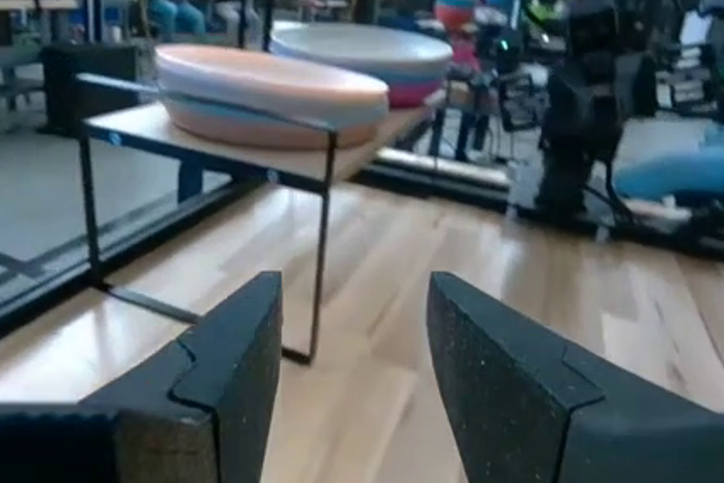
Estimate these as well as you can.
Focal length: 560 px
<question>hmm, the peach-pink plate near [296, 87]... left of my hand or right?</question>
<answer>Left.</answer>
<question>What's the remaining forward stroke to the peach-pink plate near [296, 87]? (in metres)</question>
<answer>0.272 metres.</answer>
